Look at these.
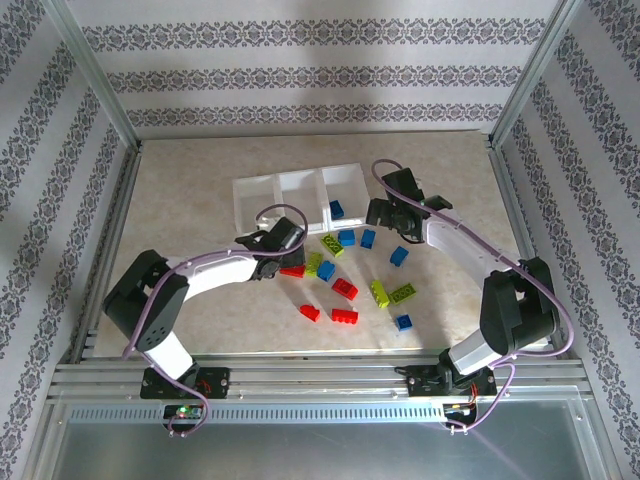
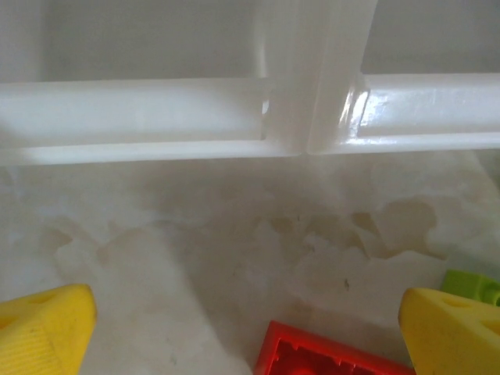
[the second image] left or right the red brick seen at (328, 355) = right
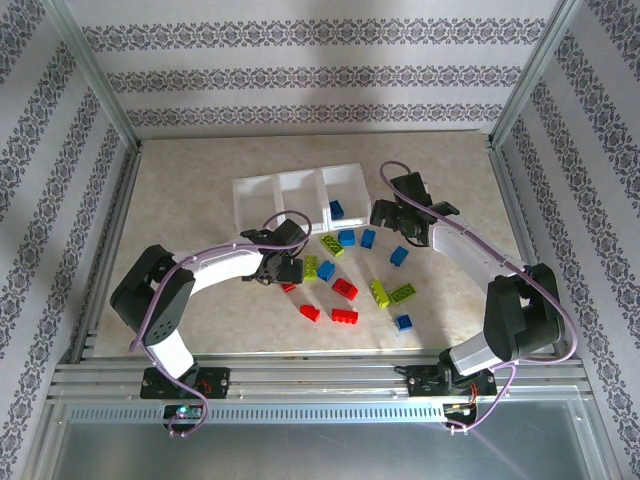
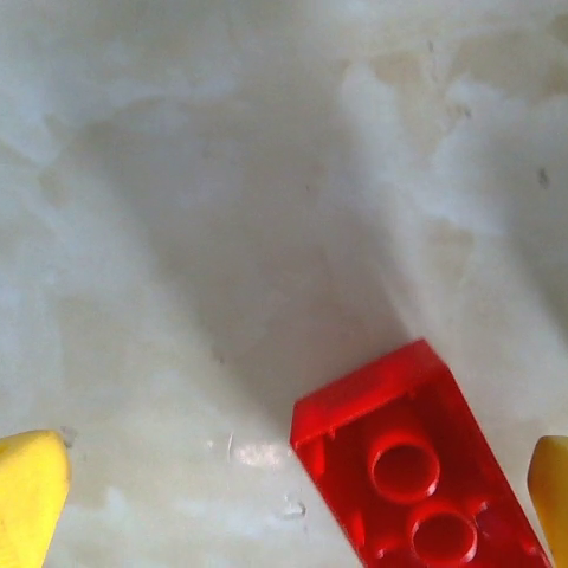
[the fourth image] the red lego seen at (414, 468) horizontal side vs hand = right
